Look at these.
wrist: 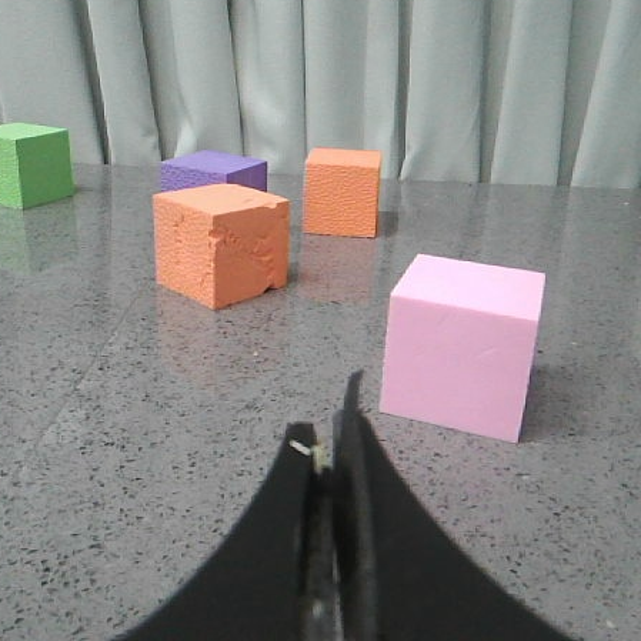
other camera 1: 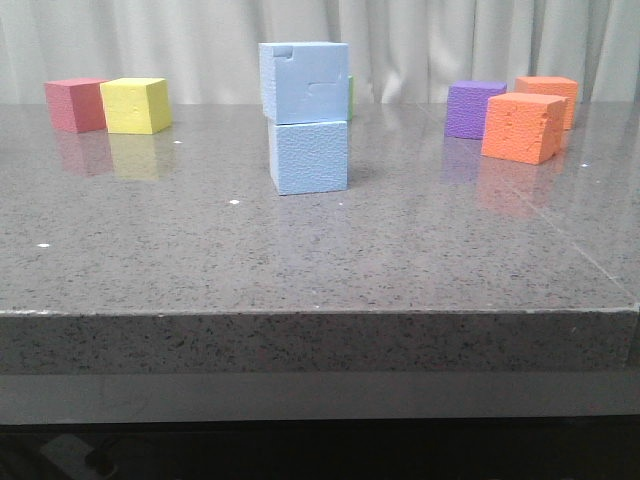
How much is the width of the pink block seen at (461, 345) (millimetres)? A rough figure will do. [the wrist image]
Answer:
roughly 62 millimeters
